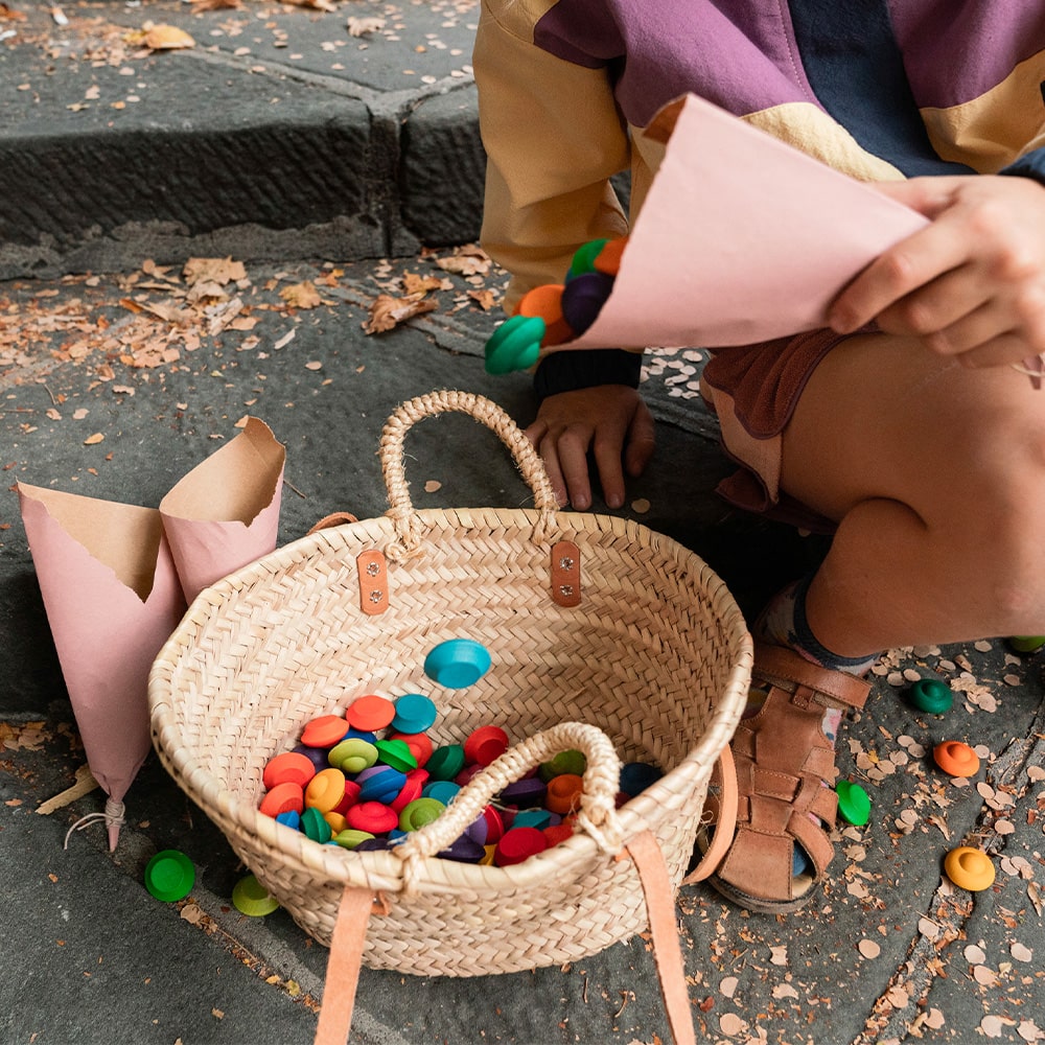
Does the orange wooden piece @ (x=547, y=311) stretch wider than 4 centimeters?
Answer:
no
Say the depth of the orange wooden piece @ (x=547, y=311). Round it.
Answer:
about 66 centimeters
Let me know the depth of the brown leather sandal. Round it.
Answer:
about 86 centimeters
